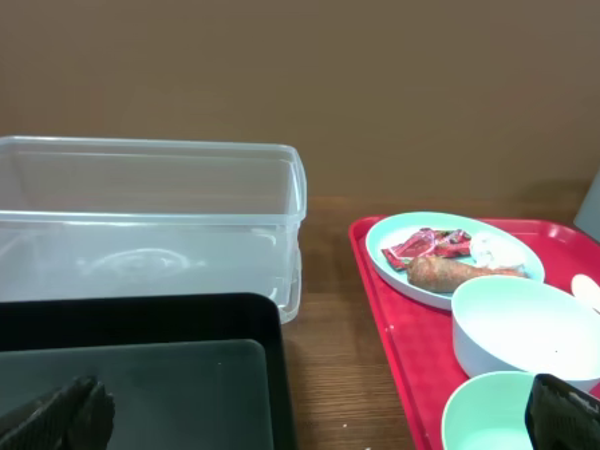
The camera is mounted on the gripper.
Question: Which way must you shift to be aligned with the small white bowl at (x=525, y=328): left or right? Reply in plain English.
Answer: I'd say right.

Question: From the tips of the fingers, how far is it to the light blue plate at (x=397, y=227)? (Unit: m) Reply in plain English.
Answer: roughly 0.438 m

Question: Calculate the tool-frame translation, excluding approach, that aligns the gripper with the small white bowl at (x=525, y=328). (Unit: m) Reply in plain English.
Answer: You'd move 0.172 m right and 0.151 m down.

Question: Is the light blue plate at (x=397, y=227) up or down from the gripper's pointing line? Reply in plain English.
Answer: Move the gripper down.

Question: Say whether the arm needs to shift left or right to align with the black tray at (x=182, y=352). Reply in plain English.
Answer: Left!

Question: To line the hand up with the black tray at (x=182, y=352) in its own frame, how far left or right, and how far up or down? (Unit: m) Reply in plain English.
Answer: Shift 0.105 m left and 0.153 m down.

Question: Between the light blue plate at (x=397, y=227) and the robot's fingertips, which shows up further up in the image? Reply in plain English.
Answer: In the image, the light blue plate at (x=397, y=227) appears further up.

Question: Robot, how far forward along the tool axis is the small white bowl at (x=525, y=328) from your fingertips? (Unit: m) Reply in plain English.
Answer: About 0.222 m, forward only.

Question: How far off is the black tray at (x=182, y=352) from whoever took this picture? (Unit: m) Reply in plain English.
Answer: I'd say 0.337 m.

